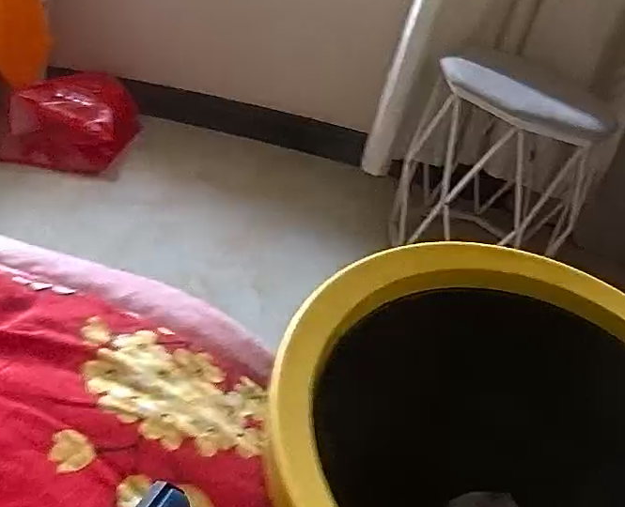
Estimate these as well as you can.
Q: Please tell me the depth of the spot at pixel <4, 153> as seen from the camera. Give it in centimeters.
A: roughly 128.5 centimeters
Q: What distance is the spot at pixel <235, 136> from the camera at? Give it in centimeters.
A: roughly 154.2 centimeters
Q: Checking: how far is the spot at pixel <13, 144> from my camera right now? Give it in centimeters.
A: roughly 128.3 centimeters
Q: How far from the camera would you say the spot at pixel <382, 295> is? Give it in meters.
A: roughly 0.308 meters
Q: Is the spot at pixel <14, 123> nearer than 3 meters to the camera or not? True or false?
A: true
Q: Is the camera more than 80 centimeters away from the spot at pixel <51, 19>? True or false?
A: true
